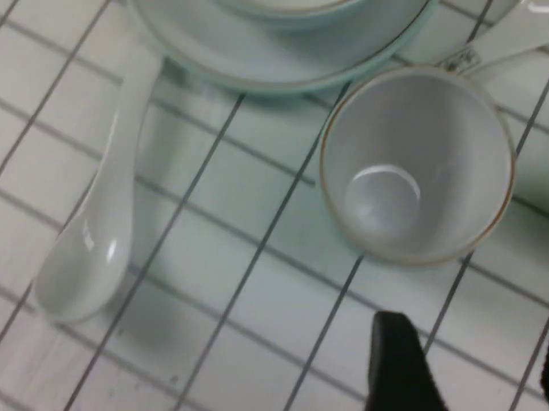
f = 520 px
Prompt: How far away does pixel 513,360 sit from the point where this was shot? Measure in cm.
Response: Approximately 24.4 cm.

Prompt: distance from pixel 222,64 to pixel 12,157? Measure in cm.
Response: Approximately 12.1 cm.

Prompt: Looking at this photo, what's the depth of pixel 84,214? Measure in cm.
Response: Approximately 26.8 cm.

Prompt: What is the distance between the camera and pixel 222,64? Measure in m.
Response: Approximately 0.265 m.

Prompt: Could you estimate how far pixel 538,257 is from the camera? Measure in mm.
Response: Approximately 252 mm.

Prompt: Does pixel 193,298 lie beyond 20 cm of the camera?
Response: Yep.

